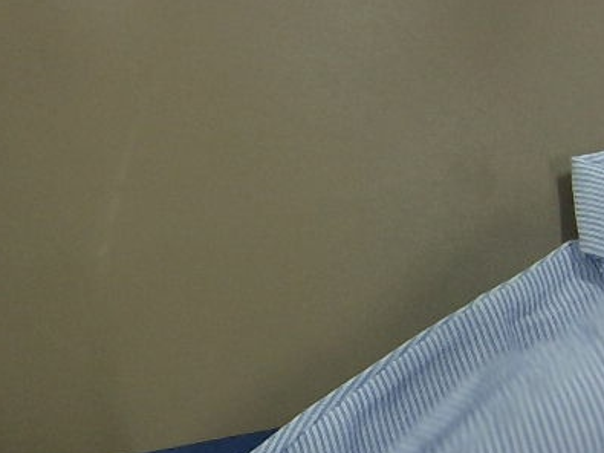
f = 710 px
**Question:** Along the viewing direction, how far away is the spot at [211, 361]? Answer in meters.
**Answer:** 0.252 meters

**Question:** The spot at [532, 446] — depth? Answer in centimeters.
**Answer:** 24.4 centimeters

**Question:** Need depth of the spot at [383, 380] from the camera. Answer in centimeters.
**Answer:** 25.5 centimeters

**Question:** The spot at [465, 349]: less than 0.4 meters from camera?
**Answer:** Yep

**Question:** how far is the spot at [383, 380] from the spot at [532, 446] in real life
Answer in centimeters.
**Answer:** 5.2 centimeters

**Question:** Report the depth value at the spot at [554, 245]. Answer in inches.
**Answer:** 11.5 inches

